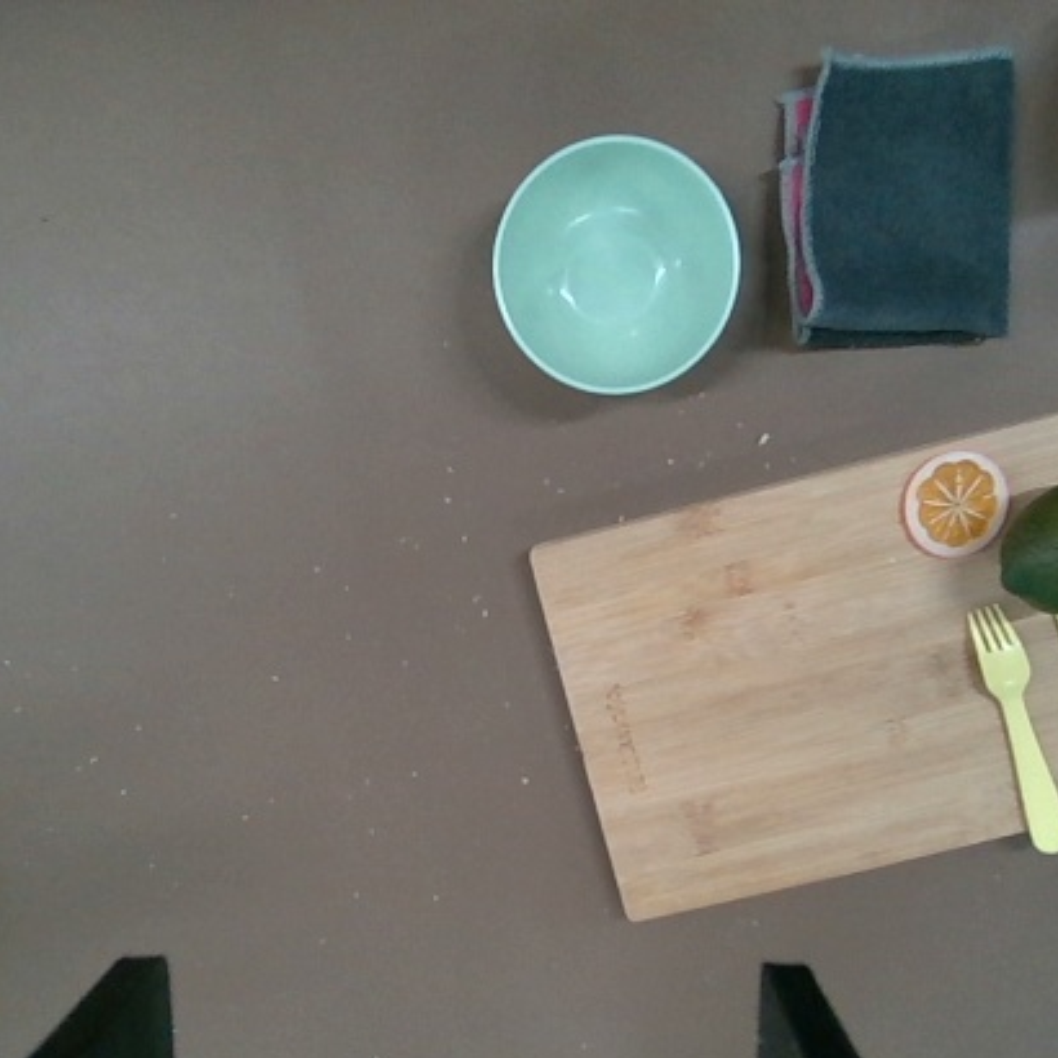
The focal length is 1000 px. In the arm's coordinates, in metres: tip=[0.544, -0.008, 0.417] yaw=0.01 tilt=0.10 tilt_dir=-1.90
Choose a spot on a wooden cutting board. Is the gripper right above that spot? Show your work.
Wooden cutting board: at (788, 723)
Going straight down, the gripper lands at: (536, 579)
Gap right in the picture ≈ 0.144 m
Gap up in the picture ≈ -0.086 m
Picture right, in the arm's axes = (cos(yaw), sin(yaw)) = (cos(0.01), sin(0.01)) = (1.000, 0.010)
Picture up, in the arm's axes = (-sin(yaw), cos(yaw)) = (-0.010, 1.000)
Move = gap right × picture right + gap up × picture up = 0.144 × (1.000, 0.010) + (-0.086) × (-0.010, 1.000) = (0.145, -0.085) m
Goal = tip + move = (0.544, -0.008) + (0.145, -0.085) = (0.689, -0.093) m
Length of the move = √(0.145² + (-0.085)²) = 0.168 m
Lined up (within 0.02 m)? 0.168 ≥ 0.02, so no
